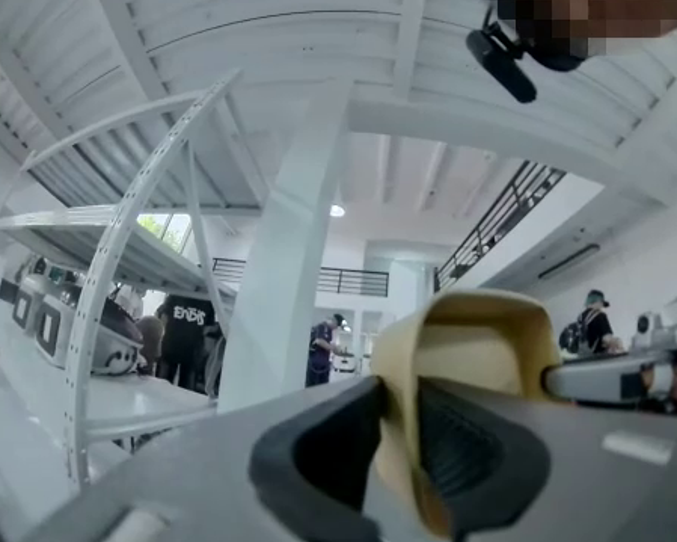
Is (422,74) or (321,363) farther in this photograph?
(321,363)

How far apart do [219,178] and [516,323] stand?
1.108 metres

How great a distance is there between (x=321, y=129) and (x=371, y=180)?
597.9 cm

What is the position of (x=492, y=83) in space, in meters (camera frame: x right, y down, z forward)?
(0.954, -1.261, 1.005)

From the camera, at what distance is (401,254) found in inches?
275.00

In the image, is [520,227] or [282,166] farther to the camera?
[520,227]

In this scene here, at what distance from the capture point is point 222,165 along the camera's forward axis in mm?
839

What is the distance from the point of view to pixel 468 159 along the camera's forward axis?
5.222 metres

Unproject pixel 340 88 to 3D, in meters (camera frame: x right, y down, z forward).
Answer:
(-0.037, -1.171, 1.232)

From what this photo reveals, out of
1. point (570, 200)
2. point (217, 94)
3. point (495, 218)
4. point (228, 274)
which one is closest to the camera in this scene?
point (217, 94)

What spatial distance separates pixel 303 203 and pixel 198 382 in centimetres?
196.7

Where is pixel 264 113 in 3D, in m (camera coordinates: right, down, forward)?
(-0.536, -1.044, 1.354)

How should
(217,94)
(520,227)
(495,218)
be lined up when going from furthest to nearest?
(495,218), (520,227), (217,94)

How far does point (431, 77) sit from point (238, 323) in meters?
1.733

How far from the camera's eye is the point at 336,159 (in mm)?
1112

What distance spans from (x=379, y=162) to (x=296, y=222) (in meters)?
5.976

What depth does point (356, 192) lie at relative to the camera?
23.491ft

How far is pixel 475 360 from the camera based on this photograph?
0.138 meters

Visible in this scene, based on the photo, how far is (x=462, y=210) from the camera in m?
6.754

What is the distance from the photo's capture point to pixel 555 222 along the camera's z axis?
1793mm

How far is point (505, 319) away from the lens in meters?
0.137

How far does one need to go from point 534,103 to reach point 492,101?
1.080 feet

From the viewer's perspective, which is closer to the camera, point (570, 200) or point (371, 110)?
point (371, 110)
